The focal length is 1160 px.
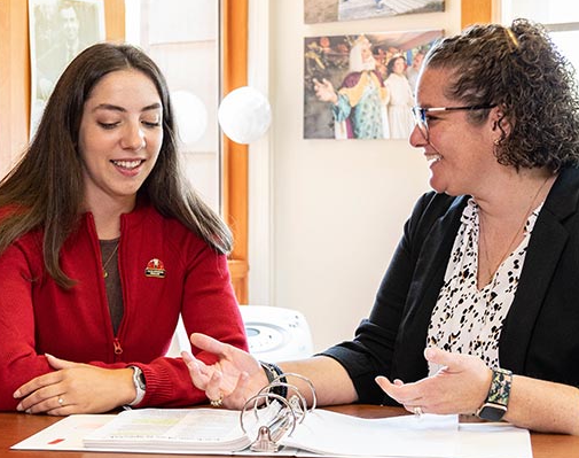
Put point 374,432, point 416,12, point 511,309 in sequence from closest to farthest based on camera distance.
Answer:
point 374,432, point 511,309, point 416,12

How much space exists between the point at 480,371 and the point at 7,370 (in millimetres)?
887

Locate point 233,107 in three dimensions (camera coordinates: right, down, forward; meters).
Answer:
(-0.23, -0.50, 4.76)

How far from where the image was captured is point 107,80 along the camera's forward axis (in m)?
2.47

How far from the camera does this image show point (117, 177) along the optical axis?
245 centimetres

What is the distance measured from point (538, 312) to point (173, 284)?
78cm

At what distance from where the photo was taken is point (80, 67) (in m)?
2.47

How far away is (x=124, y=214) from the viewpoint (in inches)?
98.2

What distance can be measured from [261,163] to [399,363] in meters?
2.74

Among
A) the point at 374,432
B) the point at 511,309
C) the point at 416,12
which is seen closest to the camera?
the point at 374,432

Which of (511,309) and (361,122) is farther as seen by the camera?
(361,122)

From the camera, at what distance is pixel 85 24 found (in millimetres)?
4124

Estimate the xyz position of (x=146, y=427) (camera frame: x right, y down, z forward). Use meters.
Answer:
(-0.22, 0.30, 1.77)

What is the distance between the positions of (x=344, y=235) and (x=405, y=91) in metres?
0.66

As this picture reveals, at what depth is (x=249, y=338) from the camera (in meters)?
4.38

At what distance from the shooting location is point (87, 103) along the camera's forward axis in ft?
8.12

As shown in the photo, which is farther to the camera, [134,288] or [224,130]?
[224,130]

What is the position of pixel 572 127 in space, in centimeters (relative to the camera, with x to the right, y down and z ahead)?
(55, -20, 225)

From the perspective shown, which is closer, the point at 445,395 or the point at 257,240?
the point at 445,395

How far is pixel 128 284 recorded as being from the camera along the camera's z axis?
7.91 feet

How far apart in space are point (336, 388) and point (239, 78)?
3.00m

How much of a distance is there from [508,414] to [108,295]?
3.15 feet

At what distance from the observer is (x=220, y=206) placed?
16.5 feet
